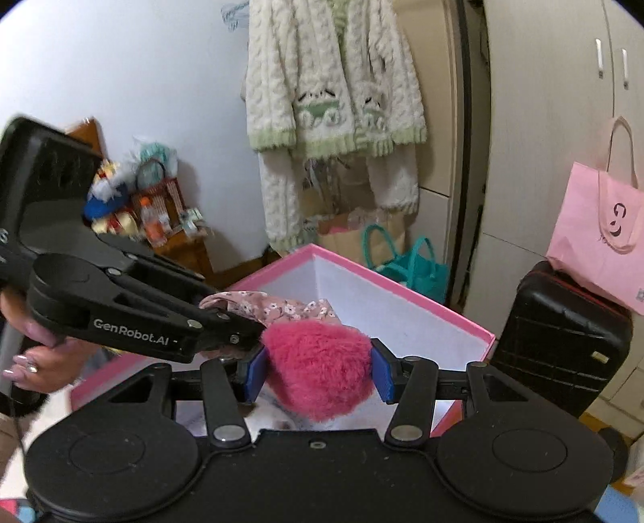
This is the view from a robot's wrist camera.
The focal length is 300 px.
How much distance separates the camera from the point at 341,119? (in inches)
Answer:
Somewhere near 29.0 in.
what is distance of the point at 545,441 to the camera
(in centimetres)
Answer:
About 4.0 cm from the camera.
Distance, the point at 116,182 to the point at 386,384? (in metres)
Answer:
Around 1.145 m, point to point.
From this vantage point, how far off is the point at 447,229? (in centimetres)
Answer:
Somewhere near 104.2 cm.
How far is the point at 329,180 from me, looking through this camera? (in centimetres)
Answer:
137.1 cm, roughly.
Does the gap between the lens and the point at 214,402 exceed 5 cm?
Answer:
yes
